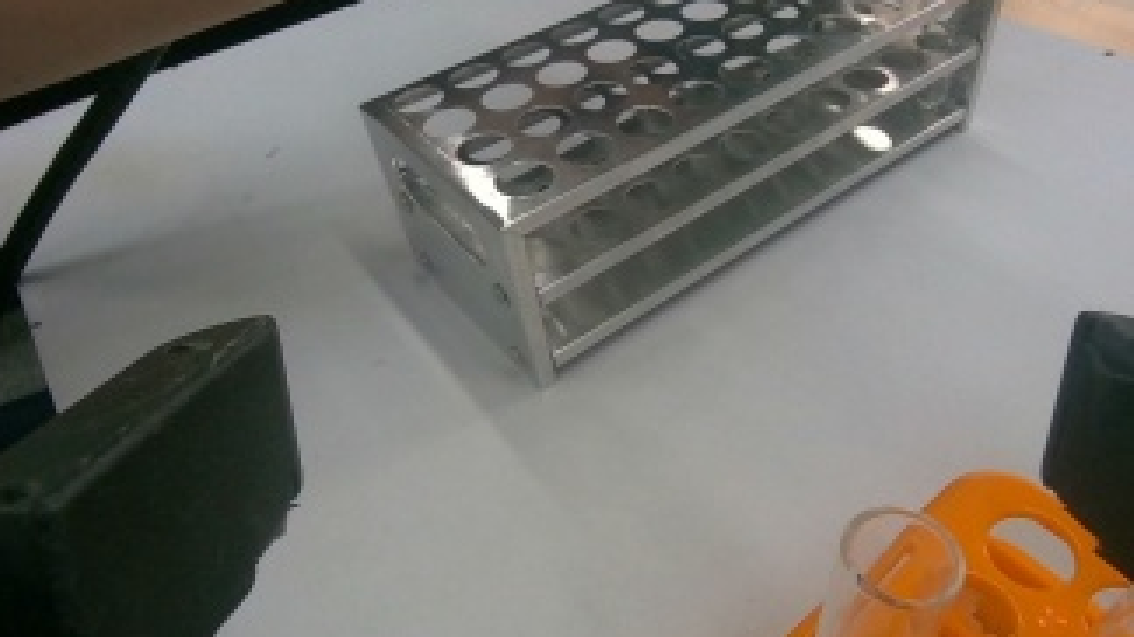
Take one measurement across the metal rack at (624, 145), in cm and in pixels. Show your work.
Actual size ≈ 26.0 cm
Edges: (420, 257), (994, 15)
Size in pixels = √((994 - 420)² + (257 - 15)²) = 623 px
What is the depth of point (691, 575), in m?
0.216
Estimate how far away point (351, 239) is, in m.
0.341
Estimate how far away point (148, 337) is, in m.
0.310
